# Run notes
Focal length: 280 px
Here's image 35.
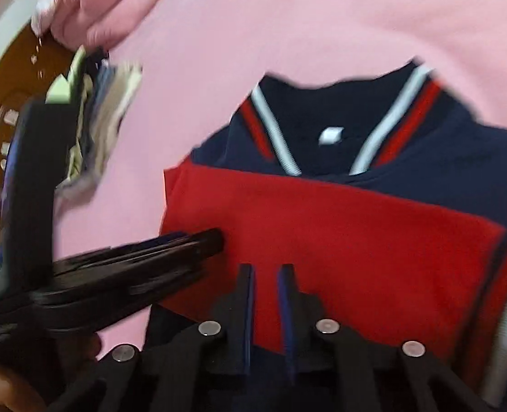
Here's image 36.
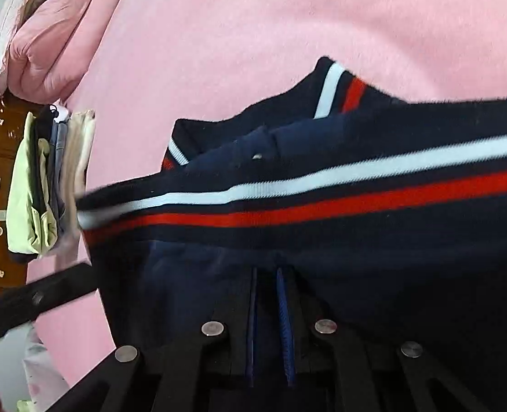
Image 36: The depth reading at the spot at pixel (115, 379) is 2 inches.
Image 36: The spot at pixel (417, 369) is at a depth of 2 inches.
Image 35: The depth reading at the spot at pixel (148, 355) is 3 inches.
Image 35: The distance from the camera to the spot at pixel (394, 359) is 3 inches.
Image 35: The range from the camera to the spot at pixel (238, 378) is 3 inches.
